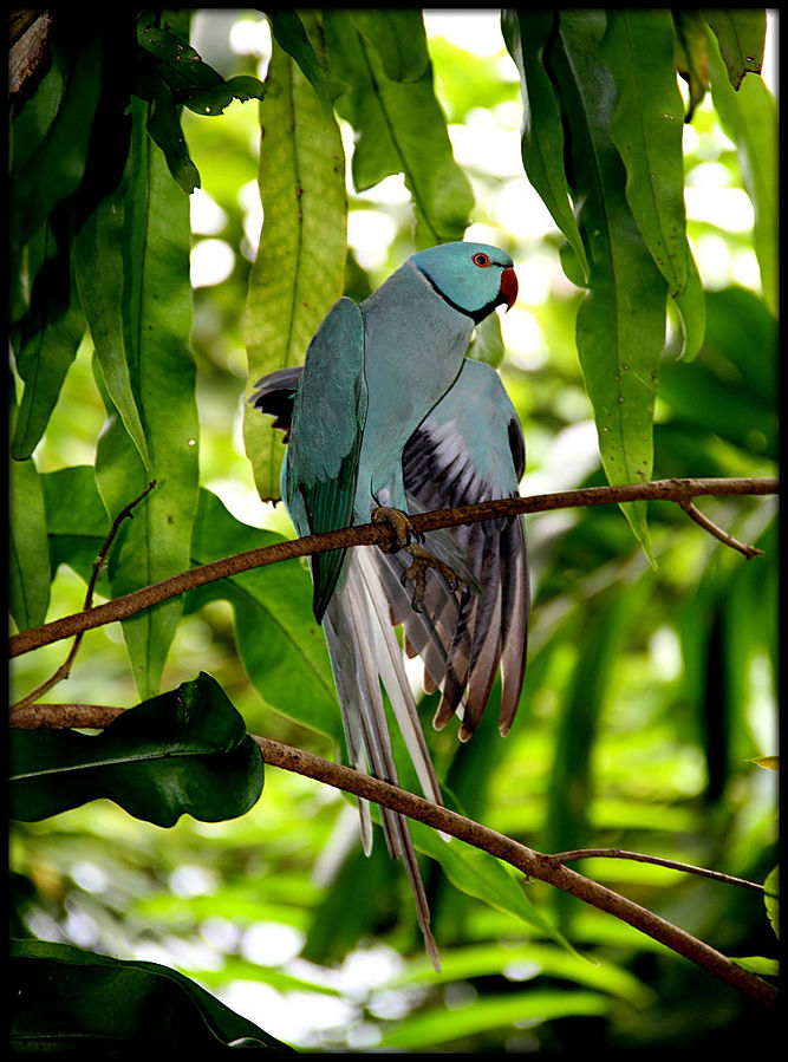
Say which is more distant from the camera: pixel (77, 54) or the broad green leaf at (157, 403).
Answer:
the broad green leaf at (157, 403)
Say which is more distant from the camera: the blue parrot at (392, 467) or pixel (664, 183).
Answer:
the blue parrot at (392, 467)
What's the z-distance of pixel (370, 651) from the camera? Round it. Write numbers in words.
Answer:
seventy-six centimetres
How much distance separates the camera from pixel (437, 362)? Round it. Write numbers in words.
Answer:
seventy-six centimetres
